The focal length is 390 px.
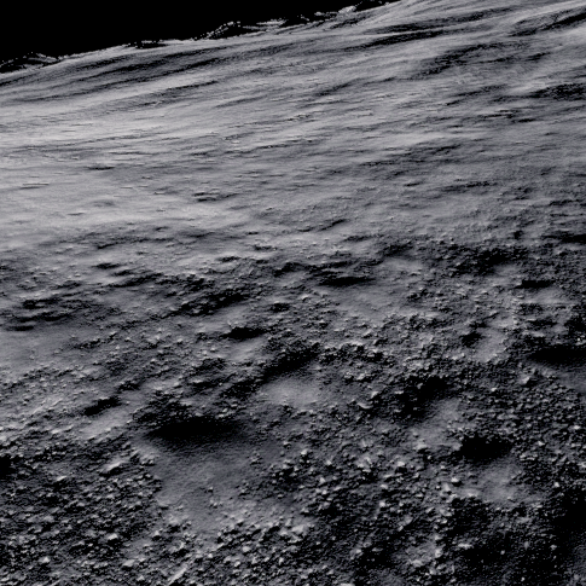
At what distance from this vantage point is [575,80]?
68.5 ft

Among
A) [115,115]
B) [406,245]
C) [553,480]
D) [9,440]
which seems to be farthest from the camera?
[115,115]

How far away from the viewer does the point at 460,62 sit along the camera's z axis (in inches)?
1180

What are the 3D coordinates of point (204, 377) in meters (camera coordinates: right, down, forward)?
(-1.35, 1.30, 6.41)

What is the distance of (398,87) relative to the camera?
2569 cm

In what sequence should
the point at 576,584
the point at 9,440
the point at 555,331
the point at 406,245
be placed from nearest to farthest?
the point at 576,584 < the point at 9,440 < the point at 555,331 < the point at 406,245

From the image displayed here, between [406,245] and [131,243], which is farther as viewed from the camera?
[131,243]

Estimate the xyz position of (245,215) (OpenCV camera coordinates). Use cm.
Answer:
(-134, -230, 1132)

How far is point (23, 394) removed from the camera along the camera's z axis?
20.7 feet

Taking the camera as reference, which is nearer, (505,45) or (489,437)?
(489,437)

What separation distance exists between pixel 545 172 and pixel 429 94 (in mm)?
13806

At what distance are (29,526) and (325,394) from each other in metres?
3.71

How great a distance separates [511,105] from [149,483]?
71.4 ft

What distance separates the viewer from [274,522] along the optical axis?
15.4 feet

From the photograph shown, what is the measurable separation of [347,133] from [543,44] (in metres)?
28.1

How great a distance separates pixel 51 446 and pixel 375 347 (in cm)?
475

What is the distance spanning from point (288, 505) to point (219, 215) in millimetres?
8389

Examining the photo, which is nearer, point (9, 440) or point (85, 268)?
point (9, 440)

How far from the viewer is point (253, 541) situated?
4556 millimetres

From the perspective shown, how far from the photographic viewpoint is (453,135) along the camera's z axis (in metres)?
15.5

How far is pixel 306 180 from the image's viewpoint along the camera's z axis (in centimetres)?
1328

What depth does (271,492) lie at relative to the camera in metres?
4.94

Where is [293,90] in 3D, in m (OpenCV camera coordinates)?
(0.05, -17.28, 31.50)
